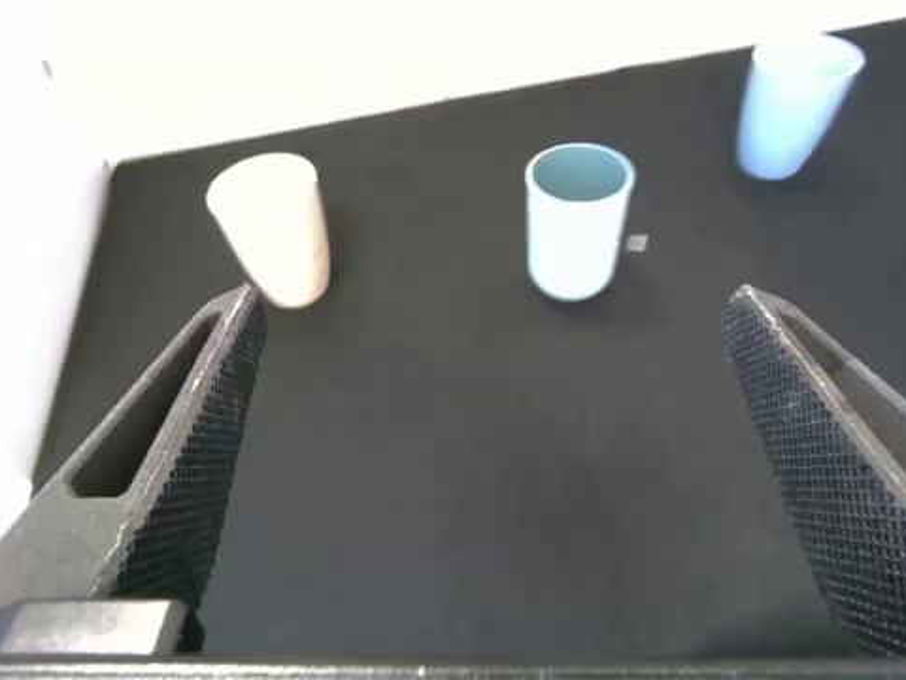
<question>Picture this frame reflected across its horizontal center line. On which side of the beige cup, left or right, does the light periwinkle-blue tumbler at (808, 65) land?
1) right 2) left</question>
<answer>1) right</answer>
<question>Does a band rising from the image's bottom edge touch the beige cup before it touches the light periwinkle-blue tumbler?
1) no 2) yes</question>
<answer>2) yes</answer>
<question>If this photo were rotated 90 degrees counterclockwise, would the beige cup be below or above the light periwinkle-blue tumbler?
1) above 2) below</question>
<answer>2) below</answer>
